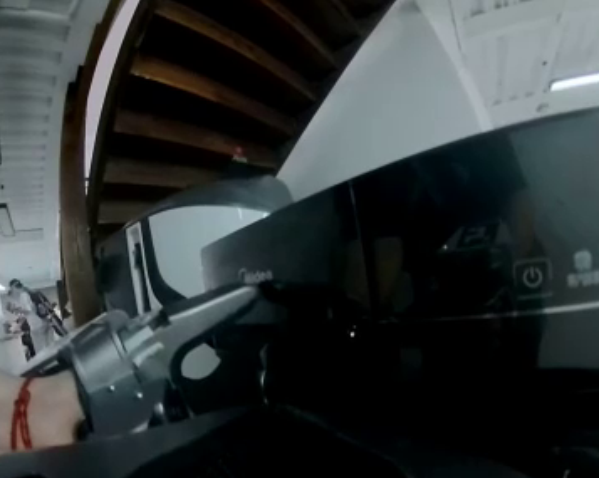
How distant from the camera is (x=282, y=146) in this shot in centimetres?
198.4

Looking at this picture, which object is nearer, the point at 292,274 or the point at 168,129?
the point at 292,274

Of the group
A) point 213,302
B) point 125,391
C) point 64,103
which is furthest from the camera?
point 64,103

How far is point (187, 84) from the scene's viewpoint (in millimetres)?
1134

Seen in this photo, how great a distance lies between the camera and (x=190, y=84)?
1.151 metres

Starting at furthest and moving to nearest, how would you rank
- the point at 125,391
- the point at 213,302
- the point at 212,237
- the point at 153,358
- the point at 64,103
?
the point at 64,103 → the point at 212,237 → the point at 213,302 → the point at 153,358 → the point at 125,391

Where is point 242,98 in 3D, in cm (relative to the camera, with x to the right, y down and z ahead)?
(-33.0, -87.2, 146.2)

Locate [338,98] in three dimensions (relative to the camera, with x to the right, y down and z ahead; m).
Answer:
(0.288, -1.024, 1.767)

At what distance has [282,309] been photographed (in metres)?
0.187

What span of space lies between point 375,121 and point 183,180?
1311 millimetres

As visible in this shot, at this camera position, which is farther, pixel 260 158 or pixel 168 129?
pixel 260 158

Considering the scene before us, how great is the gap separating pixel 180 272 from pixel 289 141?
1656 mm

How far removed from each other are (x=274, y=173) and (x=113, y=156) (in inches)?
46.09

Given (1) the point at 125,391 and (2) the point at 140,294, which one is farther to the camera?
(2) the point at 140,294

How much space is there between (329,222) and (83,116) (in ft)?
5.920

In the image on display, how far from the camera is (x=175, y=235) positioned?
21.91 inches

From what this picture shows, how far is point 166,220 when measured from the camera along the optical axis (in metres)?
0.568

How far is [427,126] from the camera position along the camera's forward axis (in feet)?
4.946

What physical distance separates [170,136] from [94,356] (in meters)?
1.438

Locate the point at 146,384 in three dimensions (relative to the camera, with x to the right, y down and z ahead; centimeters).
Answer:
(-9.0, 8.4, 11.7)

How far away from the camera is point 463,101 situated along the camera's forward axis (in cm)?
139.1

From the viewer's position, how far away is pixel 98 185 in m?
1.117

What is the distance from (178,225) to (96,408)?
20.31 inches
